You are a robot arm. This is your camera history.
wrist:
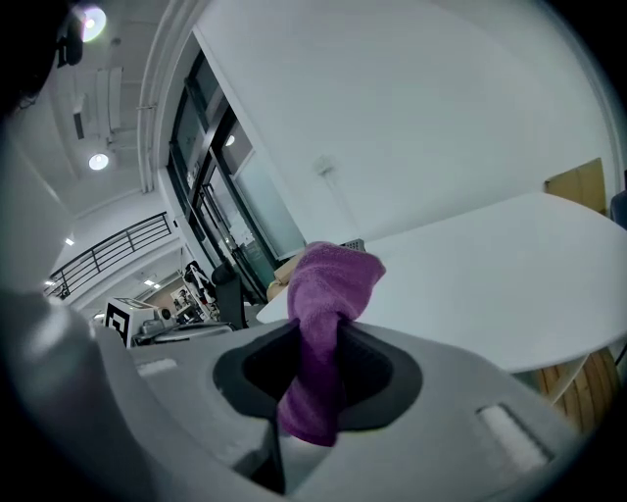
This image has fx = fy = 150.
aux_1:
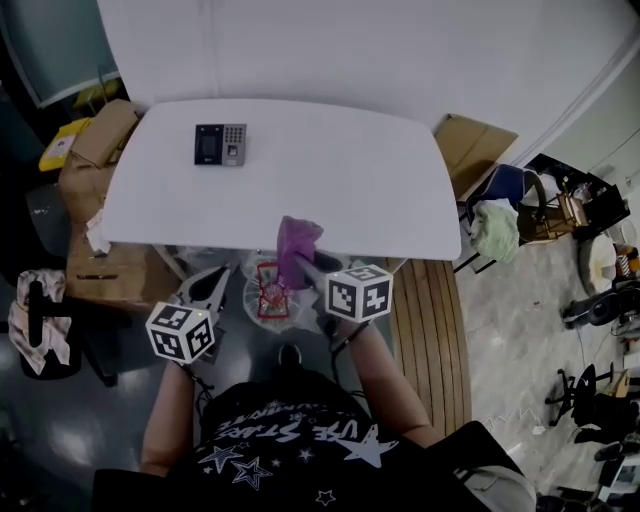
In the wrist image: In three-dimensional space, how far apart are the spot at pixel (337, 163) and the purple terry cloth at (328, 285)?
815 millimetres
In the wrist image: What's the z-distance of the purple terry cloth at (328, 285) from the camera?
103 millimetres
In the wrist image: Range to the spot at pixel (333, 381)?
85 millimetres
